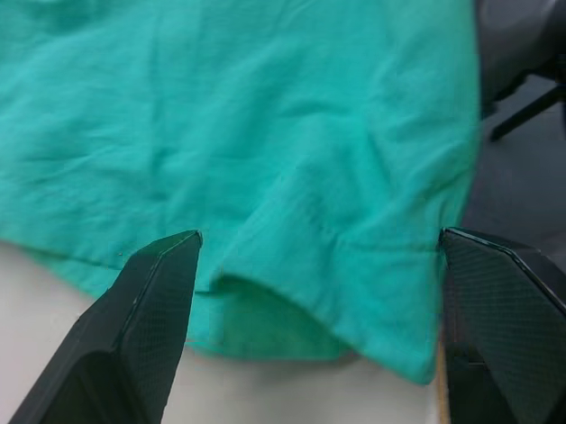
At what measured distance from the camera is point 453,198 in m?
0.099

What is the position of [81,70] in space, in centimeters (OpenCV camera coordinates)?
(-8.2, -5.8, 14.1)

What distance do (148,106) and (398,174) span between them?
9.6 centimetres

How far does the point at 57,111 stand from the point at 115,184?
44mm

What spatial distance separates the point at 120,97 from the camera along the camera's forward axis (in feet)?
0.452

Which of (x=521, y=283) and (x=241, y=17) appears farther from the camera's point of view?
(x=241, y=17)

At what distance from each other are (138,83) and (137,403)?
11.8cm

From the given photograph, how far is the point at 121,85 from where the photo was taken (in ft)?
0.455

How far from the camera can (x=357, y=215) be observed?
0.103m

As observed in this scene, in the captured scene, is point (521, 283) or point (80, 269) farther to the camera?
point (80, 269)

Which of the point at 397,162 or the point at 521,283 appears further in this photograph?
the point at 397,162

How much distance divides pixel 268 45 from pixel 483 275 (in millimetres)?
100

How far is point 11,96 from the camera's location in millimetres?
141

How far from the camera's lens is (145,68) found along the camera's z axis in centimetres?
13.6

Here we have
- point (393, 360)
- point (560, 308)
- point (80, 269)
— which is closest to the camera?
point (560, 308)

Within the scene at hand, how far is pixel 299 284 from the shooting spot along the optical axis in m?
0.094

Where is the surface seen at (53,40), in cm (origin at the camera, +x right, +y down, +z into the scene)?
(-9.9, -7.4, 14.8)

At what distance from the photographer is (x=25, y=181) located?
132 mm

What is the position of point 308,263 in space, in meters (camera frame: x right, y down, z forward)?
(0.007, 0.014, 0.096)

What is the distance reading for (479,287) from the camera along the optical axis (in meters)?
0.084

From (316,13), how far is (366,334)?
0.105 metres

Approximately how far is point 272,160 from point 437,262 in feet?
0.196

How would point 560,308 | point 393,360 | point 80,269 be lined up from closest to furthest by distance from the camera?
point 560,308 < point 393,360 < point 80,269
